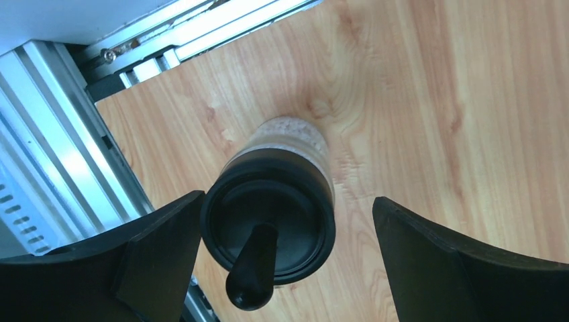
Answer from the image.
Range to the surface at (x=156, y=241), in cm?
From the viewpoint of this photo, the surface at (x=156, y=241) is 9.5 cm away.
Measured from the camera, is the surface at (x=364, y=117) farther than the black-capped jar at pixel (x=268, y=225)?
Yes.
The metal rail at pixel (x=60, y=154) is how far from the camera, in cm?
Measured from the camera, the metal rail at pixel (x=60, y=154) is 24.5 cm away.
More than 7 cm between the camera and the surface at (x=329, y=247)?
Yes.
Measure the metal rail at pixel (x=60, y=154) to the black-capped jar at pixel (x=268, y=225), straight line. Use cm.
A straight line from the metal rail at pixel (x=60, y=154) to the black-capped jar at pixel (x=268, y=225) would be 22.4 cm long.
